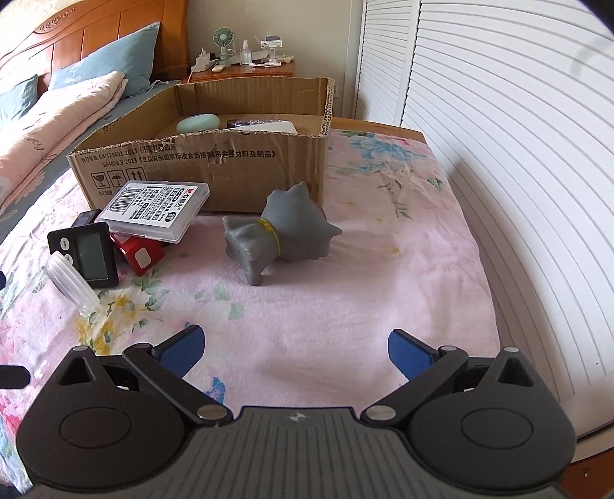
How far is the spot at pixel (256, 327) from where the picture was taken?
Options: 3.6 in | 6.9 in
6.9 in
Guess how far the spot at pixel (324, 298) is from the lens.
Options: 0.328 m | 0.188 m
0.188 m
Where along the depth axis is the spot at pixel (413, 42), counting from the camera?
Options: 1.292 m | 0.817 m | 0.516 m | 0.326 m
0.516 m
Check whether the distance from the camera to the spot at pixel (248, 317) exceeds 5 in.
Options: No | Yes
Yes
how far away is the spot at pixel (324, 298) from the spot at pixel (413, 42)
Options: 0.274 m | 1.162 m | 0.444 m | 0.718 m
0.718 m
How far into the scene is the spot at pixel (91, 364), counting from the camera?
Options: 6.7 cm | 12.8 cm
6.7 cm
